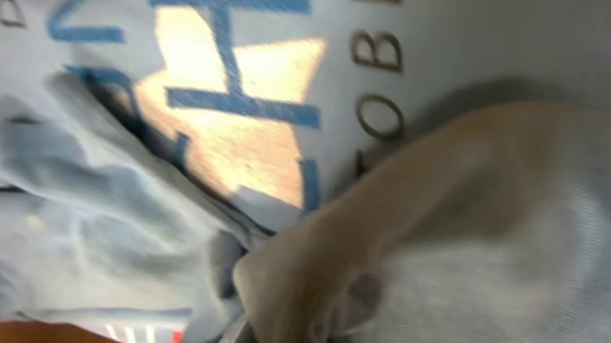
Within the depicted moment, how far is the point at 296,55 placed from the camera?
140mm

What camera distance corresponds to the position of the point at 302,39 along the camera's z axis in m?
0.138

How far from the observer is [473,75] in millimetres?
122

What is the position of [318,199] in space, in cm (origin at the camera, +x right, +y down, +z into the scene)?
(0.4, 0.9, 15.7)

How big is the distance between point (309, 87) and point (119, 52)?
7.1cm

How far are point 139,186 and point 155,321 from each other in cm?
6.9

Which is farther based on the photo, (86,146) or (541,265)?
(86,146)

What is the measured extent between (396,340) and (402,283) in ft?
0.073

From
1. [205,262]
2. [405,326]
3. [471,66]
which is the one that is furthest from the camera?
[205,262]

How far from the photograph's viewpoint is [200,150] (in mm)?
168

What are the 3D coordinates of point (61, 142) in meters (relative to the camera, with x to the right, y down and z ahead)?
(-0.101, -0.012, 0.193)

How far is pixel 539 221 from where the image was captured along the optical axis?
0.403 feet

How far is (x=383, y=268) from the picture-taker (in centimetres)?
13.6

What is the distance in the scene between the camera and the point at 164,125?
0.559ft

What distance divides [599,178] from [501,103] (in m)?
0.028

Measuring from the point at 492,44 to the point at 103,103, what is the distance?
5.32 inches

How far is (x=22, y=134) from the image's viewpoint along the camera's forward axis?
19.4 centimetres

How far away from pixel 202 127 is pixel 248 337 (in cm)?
9.8

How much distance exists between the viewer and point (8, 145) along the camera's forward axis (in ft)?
0.626

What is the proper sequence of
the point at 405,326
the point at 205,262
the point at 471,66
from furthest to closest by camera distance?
1. the point at 205,262
2. the point at 405,326
3. the point at 471,66

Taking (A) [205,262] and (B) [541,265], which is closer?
(B) [541,265]

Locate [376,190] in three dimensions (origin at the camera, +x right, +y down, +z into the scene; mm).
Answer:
(18, 5, 123)

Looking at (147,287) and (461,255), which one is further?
(147,287)
